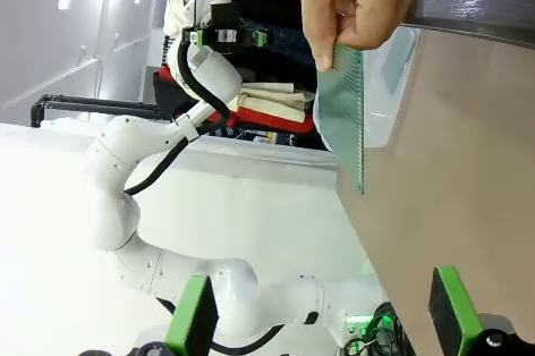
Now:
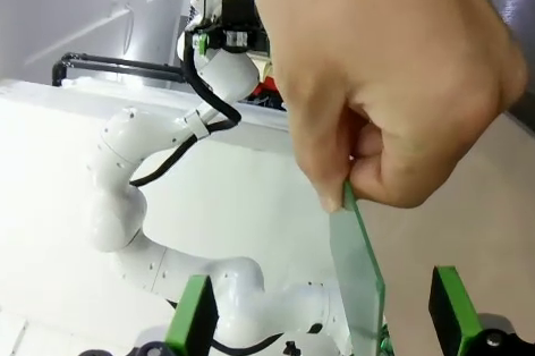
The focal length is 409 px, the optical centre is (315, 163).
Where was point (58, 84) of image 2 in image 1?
[37, 125]
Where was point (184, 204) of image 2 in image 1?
[166, 236]
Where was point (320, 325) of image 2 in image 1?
[316, 314]
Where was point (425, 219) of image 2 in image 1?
[405, 176]
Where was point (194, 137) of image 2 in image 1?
[185, 140]
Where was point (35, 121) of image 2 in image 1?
[17, 160]
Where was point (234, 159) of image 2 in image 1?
[213, 188]
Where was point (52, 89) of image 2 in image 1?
[32, 129]
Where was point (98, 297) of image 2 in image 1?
[84, 339]
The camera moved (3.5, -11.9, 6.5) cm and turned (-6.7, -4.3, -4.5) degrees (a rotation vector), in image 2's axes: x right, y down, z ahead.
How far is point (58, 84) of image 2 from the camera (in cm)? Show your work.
Match in image 1: (37, 125)
Lens distortion: too large to triangulate
Depth by eye: about 186.1 cm
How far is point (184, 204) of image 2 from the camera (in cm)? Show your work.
Match in image 1: (166, 236)
Lens distortion: too large to triangulate
Depth by eye: about 192.6 cm
